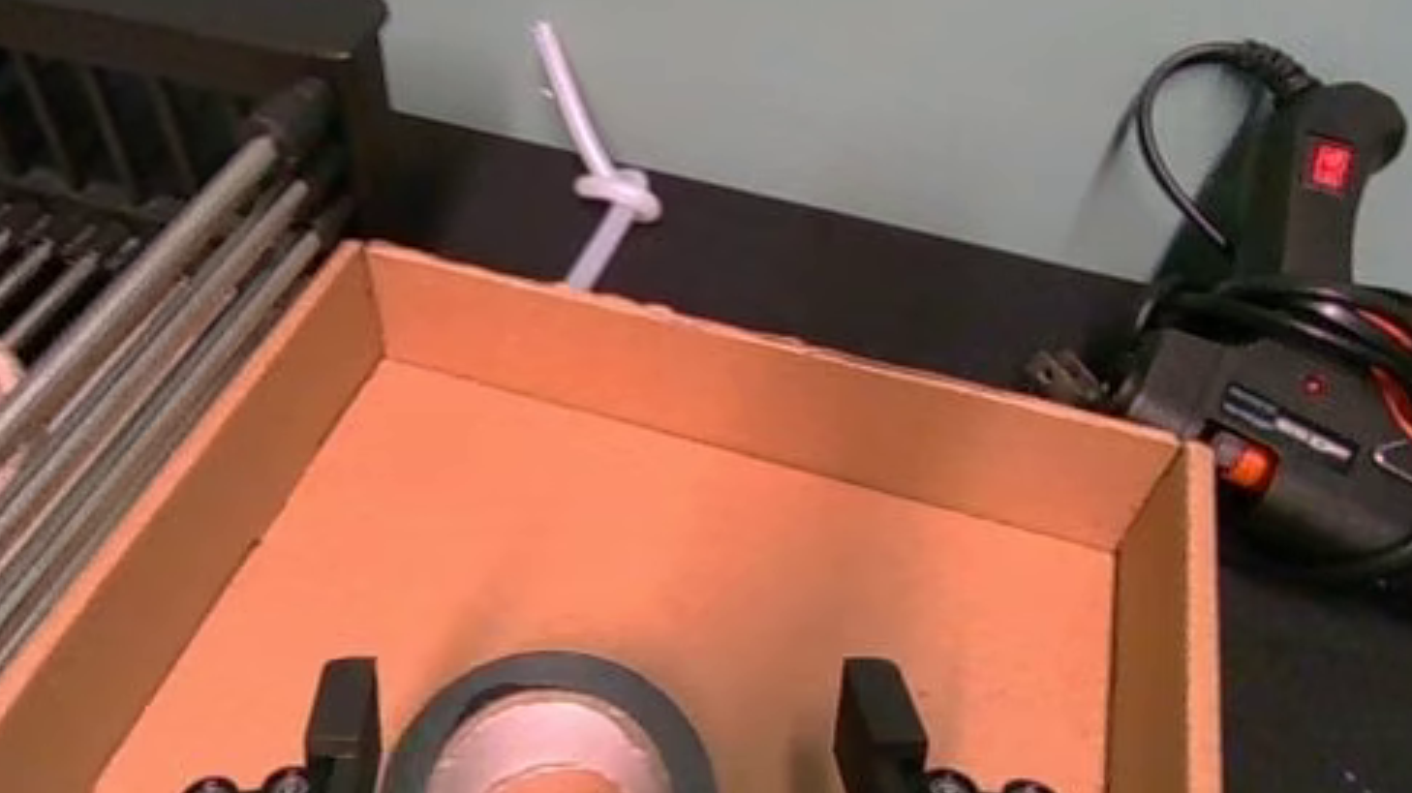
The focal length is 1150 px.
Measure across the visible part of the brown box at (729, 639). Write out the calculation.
Real size ≈ 21.5 cm
Edges: (36, 639), (1215, 639)
Apparent size = 1215 − 36 = 1179 px
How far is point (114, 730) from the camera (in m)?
0.235
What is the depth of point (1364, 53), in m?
0.275
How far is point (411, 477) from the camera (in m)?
0.286
